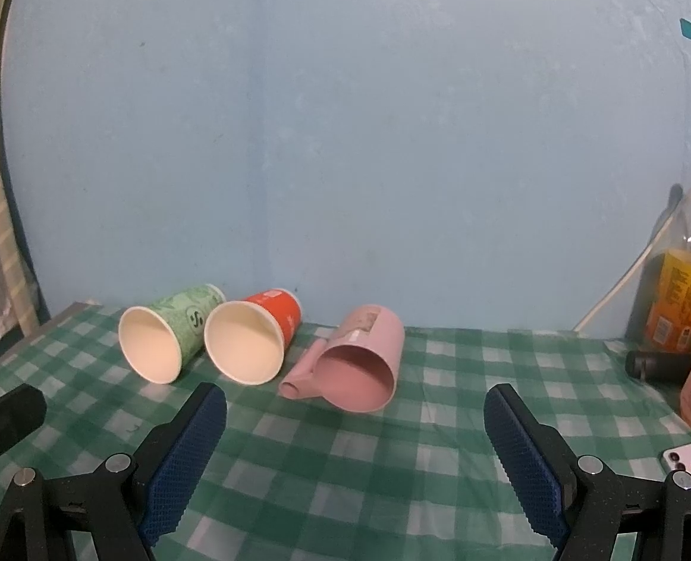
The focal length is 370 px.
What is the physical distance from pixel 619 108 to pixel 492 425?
1.414 feet

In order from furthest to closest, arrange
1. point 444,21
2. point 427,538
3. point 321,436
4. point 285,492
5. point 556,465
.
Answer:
point 444,21 → point 321,436 → point 285,492 → point 427,538 → point 556,465

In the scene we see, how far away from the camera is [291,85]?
14.52 inches

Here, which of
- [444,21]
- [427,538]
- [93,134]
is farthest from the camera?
[93,134]

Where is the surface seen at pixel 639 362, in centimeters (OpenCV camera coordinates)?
(34.4, 9.4, 32.1)

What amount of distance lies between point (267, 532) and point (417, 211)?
13.63 inches

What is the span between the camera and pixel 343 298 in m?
0.456

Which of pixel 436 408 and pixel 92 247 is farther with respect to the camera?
pixel 92 247

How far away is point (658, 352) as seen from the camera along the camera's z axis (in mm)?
327

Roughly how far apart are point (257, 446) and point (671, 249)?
535mm

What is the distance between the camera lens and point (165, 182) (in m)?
0.430

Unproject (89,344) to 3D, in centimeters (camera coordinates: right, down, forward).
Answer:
(-34.1, 8.1, 39.7)

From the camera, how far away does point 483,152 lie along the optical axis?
36.7cm

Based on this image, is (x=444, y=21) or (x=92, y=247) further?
(x=92, y=247)

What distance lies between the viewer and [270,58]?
0.358 metres

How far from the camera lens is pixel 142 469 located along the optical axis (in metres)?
0.066

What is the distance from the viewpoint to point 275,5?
1.088 feet

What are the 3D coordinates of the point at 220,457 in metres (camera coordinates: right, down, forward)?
(-0.102, 0.143, 0.261)

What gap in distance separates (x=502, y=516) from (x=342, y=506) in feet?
0.380

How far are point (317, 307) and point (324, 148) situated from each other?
19.6 cm

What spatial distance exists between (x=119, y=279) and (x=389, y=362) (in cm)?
44.4

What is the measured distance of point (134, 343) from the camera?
1.154 ft

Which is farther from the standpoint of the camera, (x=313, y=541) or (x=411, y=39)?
(x=411, y=39)
